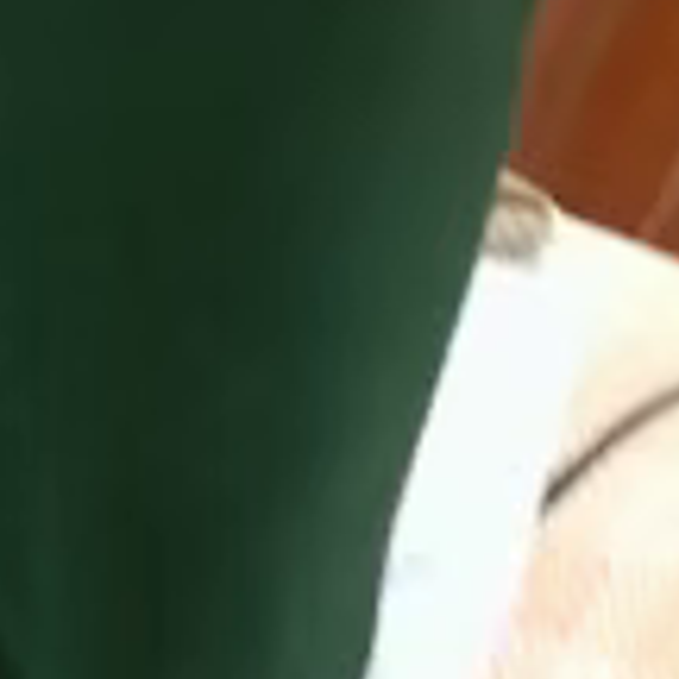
The spot at 524,468 has a depth from the camera of 491 millimetres.
The straight-line distance between the spot at 600,449 and the spot at 550,242 is 77 millimetres.
The actual distance between the spot at 550,355 and the spot at 480,330 is close to 28 millimetres.
The distance from the camera to the spot at 506,499 is 490 millimetres.
Seen from the camera, the spot at 550,242 lies at a depth of 486 millimetres.
